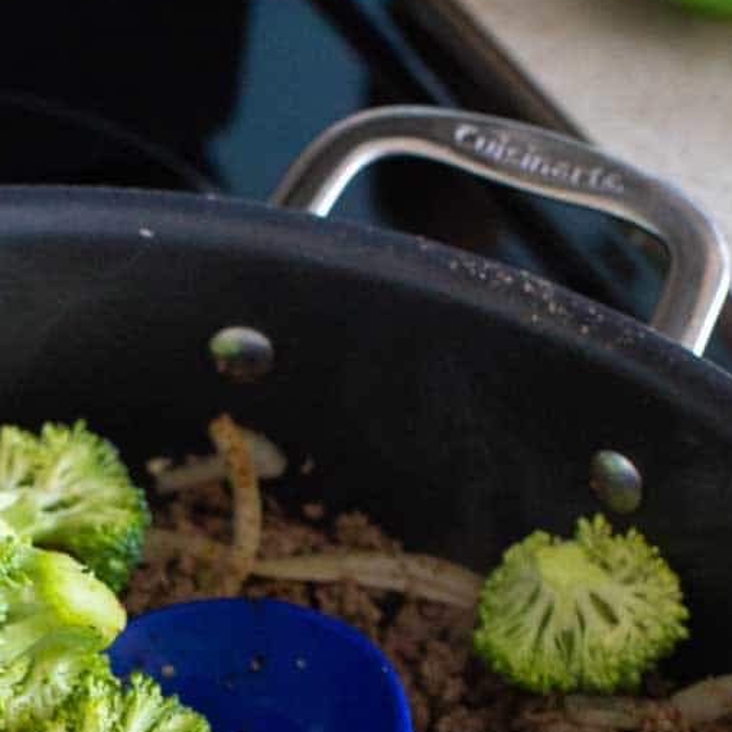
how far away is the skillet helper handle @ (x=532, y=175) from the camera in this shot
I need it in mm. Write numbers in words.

Seven hundred one millimetres

